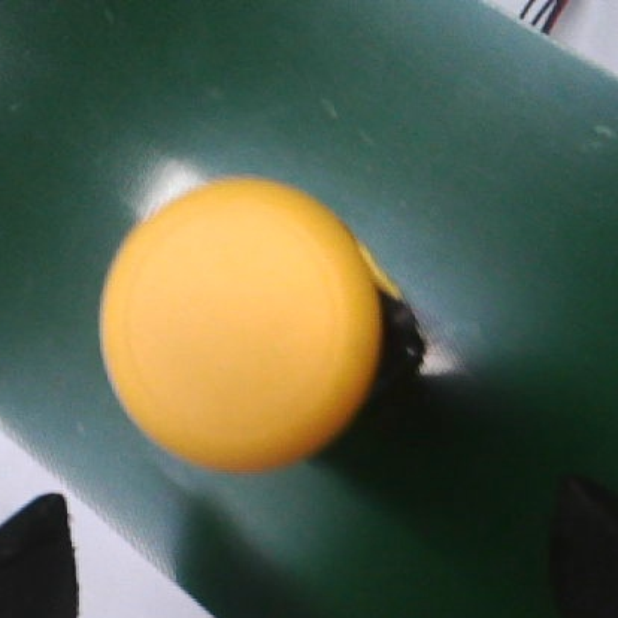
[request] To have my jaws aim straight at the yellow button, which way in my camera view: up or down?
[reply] up
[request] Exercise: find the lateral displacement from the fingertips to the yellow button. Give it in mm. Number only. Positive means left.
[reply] +10
